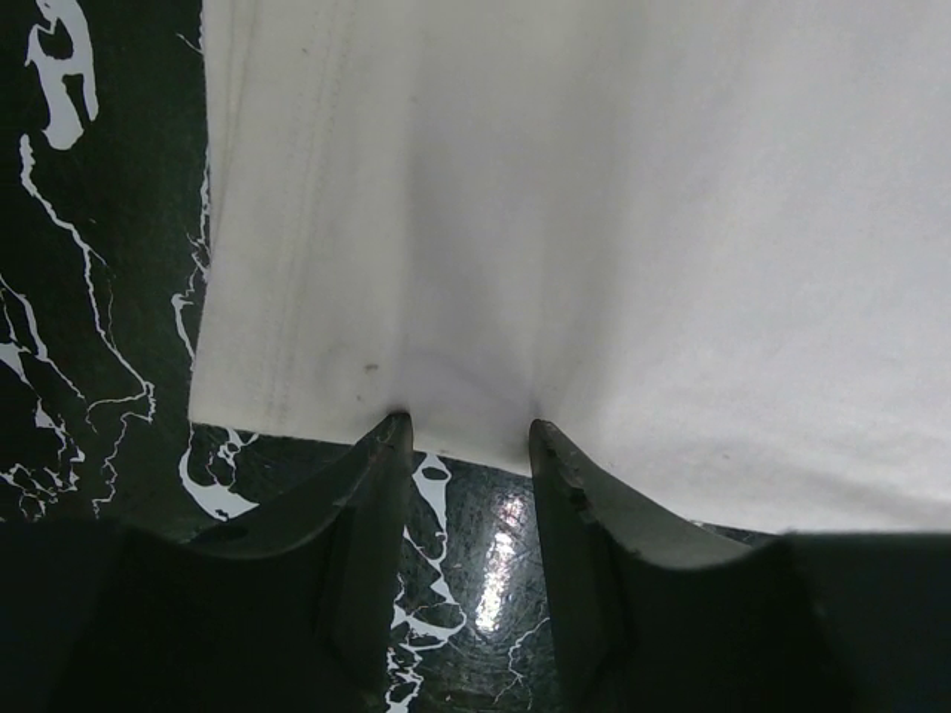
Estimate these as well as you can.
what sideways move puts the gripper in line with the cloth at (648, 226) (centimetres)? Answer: Right by 4.0 centimetres.
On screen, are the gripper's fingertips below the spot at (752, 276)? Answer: Yes.
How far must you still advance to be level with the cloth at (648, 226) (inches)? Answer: 1.0 inches.
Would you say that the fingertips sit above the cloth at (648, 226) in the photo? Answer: No.
